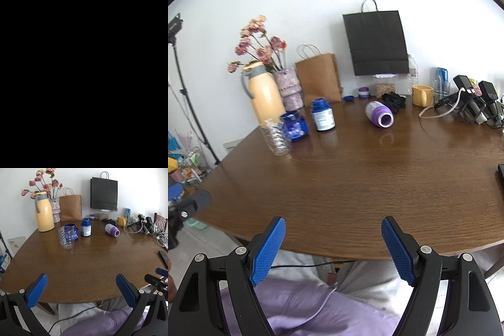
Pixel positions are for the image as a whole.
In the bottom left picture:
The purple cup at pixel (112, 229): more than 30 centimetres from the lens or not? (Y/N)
Y.
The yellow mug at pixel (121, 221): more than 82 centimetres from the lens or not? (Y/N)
N.
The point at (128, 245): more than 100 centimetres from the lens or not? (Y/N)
N.
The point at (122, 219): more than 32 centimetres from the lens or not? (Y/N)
Y.
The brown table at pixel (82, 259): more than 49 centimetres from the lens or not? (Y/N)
N.
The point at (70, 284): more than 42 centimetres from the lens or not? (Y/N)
N.
